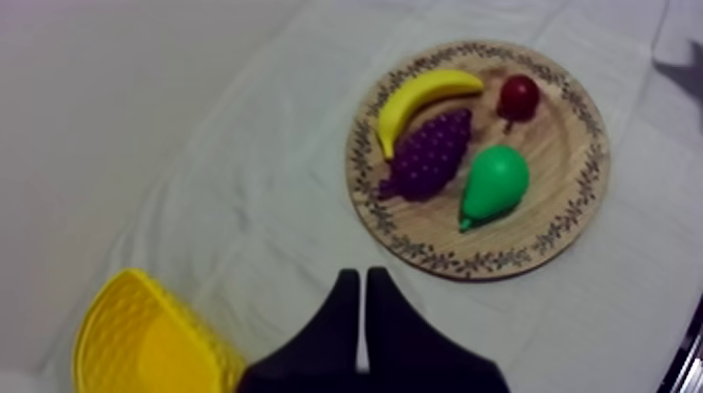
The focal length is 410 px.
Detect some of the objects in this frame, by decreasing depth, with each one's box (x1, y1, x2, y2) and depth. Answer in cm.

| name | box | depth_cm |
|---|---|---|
| yellow plastic basket | [73, 270, 245, 393] | 48.9 |
| yellow toy banana | [378, 69, 484, 160] | 48.3 |
| red toy cherry | [497, 74, 540, 121] | 43.9 |
| round wooden plate | [345, 41, 610, 281] | 43.5 |
| purple toy grapes | [379, 109, 472, 201] | 43.4 |
| green toy pear | [459, 145, 529, 232] | 39.5 |

